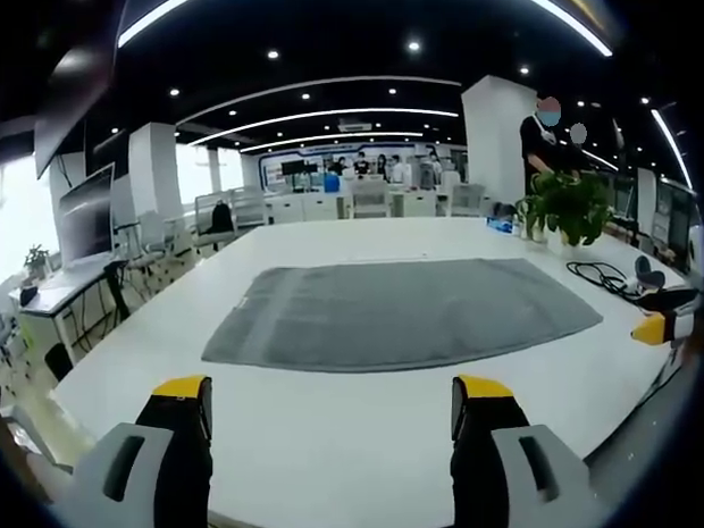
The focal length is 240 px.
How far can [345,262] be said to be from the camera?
1.979 ft

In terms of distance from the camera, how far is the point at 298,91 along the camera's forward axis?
3.715 meters

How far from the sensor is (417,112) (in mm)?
4885

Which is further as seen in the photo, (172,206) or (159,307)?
(172,206)

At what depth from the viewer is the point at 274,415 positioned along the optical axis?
19.9 cm

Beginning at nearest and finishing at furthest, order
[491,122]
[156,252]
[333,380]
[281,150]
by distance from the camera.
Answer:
1. [333,380]
2. [156,252]
3. [491,122]
4. [281,150]

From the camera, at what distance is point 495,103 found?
8.065 ft

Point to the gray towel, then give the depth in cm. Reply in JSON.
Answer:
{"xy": [402, 312], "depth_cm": 37.0}

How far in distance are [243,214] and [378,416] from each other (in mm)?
2965

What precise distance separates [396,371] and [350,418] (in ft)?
0.271

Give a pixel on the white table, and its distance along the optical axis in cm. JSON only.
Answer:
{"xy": [327, 437], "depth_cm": 17.7}

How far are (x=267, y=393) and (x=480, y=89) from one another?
438.9cm

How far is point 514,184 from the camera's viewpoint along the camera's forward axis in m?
2.476

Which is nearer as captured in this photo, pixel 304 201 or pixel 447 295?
pixel 447 295

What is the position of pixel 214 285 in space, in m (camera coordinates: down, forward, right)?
(0.050, 0.505, -0.327)

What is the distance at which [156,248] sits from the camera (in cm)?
237.5

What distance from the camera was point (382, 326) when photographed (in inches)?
13.41

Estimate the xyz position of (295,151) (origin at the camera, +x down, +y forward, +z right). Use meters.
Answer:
(-2.838, 5.490, -1.386)

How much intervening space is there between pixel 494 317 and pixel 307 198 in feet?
8.878
